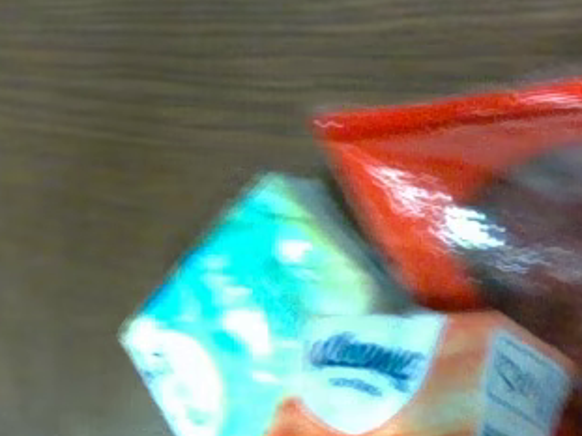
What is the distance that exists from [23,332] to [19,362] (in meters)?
0.013

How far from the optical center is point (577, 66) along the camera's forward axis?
6.22 inches

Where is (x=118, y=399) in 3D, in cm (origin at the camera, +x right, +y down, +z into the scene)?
(-6.5, 6.8, 22.3)

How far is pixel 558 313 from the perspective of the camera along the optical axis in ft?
0.373

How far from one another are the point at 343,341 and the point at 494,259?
0.035 meters

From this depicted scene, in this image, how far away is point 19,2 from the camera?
28.6cm

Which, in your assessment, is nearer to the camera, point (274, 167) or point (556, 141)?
point (556, 141)

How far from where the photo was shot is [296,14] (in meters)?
0.205

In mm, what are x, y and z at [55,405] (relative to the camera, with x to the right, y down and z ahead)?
(-96, 77, 241)

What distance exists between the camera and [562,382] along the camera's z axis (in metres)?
0.109

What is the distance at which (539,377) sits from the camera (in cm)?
10.6

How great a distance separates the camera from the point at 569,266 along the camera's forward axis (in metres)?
0.111

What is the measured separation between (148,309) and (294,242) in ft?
0.180

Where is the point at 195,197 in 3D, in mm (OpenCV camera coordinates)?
(-34, -7, 217)

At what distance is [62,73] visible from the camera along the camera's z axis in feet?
0.863

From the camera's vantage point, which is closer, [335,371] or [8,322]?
[335,371]

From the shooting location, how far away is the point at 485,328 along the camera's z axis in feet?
0.343

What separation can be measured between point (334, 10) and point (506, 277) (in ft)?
0.377

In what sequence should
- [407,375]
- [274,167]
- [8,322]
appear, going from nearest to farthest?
[407,375] → [274,167] → [8,322]

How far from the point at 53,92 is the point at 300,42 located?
0.123 metres

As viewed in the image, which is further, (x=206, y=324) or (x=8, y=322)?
(x=8, y=322)

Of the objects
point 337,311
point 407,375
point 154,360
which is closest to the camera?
point 407,375

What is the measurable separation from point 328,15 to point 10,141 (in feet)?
0.535
